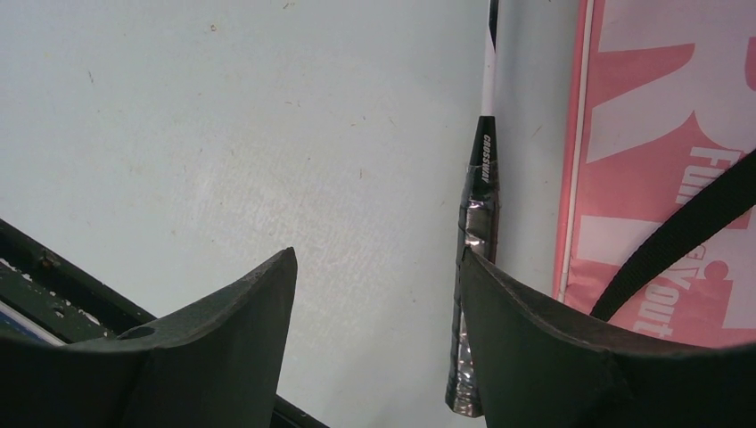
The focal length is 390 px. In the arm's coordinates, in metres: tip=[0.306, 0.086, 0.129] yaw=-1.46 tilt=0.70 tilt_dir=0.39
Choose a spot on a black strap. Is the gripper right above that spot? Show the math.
Black strap: at (726, 198)
Going straight down, the gripper lands at: (417, 201)
Error right in the picture ≈ 0.155 m
Error up in the picture ≈ 0.016 m
Picture right, in the arm's axes = (cos(yaw), sin(yaw)) = (cos(-1.46), sin(-1.46)) = (0.111, -0.994)
Picture up, in the arm's axes = (-sin(yaw), cos(yaw)) = (0.994, 0.111)
Move = error right × picture right + error up × picture up = 0.155 × (0.111, -0.994) + 0.016 × (0.994, 0.111) = (0.033, -0.152) m
Target = tip + move = (0.306, 0.086) + (0.033, -0.152) = (0.339, -0.066) m
Distance to move = √(0.033² + (-0.152)²) = 0.156 m
Lined up (within 0.02 m)? 0.156 ≥ 0.02, so no
